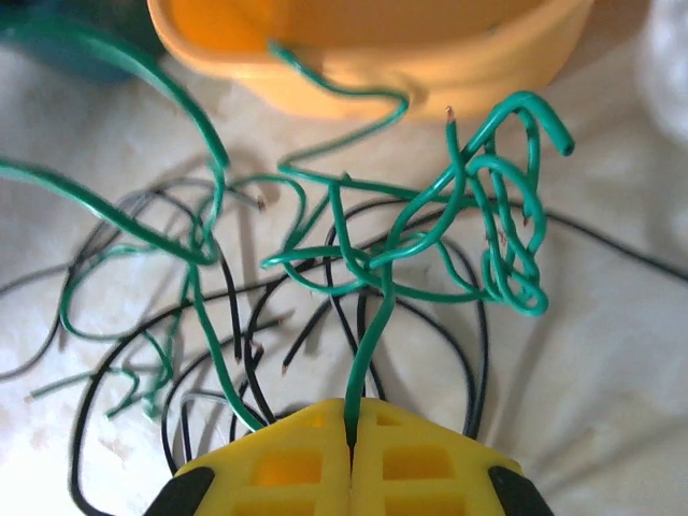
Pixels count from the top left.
Please determine how far apart the point at column 363, row 85 and the point at column 376, row 391 are. [inches] Roughly is fine.

As the crow flies, the point at column 363, row 85 to the point at column 376, row 391 is 5 inches.

Please determine how far apart the point at column 380, row 126 and the point at column 284, row 184 are. [inches] Roughly is fine.

As the crow flies, the point at column 380, row 126 to the point at column 284, row 184 is 2 inches.

Please determine how far apart the point at column 171, row 377 and the point at column 593, row 48 are. [inches] Roughly is fine.

As the crow flies, the point at column 171, row 377 to the point at column 593, row 48 is 9 inches.

